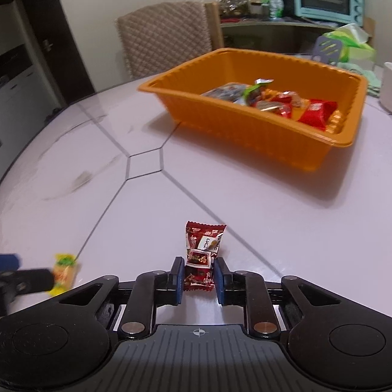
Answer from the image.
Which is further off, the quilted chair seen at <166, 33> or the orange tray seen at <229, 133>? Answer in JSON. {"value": "quilted chair"}
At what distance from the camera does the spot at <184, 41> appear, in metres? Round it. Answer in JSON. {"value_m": 0.92}
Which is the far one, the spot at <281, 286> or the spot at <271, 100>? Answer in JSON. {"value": "spot at <271, 100>"}
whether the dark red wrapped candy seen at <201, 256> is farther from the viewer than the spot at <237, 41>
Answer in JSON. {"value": false}
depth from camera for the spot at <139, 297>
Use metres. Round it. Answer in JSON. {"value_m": 0.07}
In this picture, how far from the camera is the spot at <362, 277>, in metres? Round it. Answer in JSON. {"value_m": 0.14}
